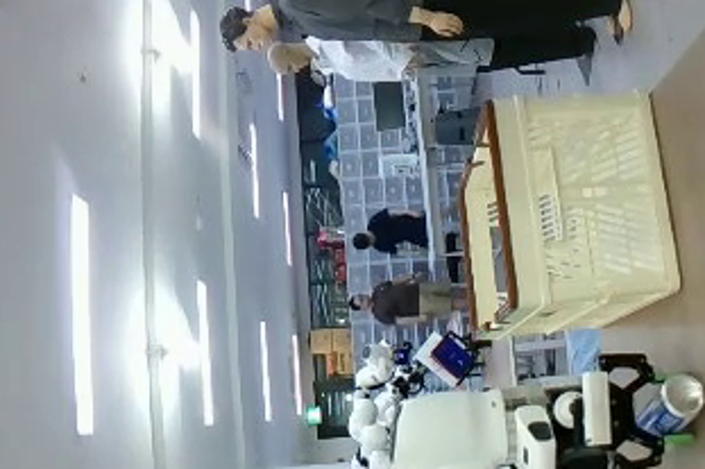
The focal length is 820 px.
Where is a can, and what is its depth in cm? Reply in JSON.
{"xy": [678, 399], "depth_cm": 86.1}
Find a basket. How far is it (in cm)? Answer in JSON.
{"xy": [561, 195], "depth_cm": 89.8}
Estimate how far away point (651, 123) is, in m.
0.904
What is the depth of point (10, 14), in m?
2.756
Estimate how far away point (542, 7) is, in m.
2.917
